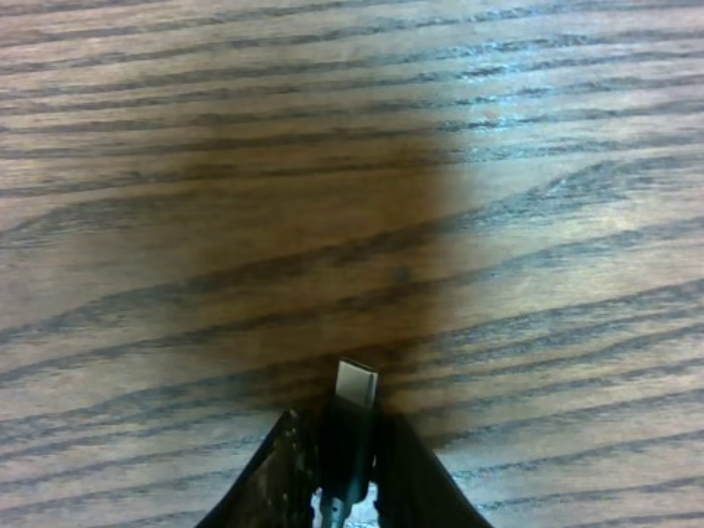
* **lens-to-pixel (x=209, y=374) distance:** 10 centimeters.
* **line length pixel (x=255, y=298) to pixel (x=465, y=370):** 4 centimeters.
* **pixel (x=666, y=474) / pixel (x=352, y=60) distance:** 10 centimeters.
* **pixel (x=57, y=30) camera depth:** 9 centimeters.
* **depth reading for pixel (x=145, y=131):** 9 centimeters.
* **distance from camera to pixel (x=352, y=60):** 8 centimeters.
